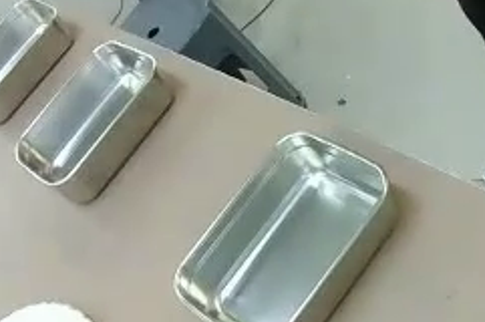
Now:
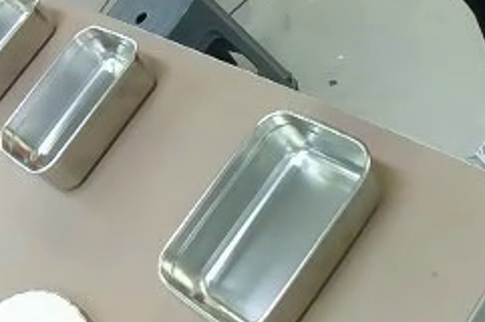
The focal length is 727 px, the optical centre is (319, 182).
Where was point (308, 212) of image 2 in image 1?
[325, 233]
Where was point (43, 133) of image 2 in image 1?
[59, 146]
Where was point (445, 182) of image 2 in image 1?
[460, 207]
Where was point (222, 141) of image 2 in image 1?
[239, 160]
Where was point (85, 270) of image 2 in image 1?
[99, 283]
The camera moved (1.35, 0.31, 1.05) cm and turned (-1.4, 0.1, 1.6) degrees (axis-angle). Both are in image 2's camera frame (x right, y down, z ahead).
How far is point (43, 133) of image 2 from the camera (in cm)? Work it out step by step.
Same point in image 1: (59, 146)
Lens distortion: too large to triangulate
Depth by eye ≈ 83.5 cm
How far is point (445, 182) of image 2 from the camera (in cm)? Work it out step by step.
Same point in image 1: (460, 207)
Lens distortion: small
With the camera's turn undone = (460, 207) rotated by (1.4, -0.1, -1.6) degrees = (459, 185)
Disparity in x = 459 - 445 = 14 px
Pixels from centre = 459 - 319 = 140 px
Depth = (focal length × move right - pixels from centre × move ahead) / disparity = (727 × 1.35 - 140 × 1.05) / 14 = (981.45 - 147) / 14 = 834.45 / 14 = 59.6 cm
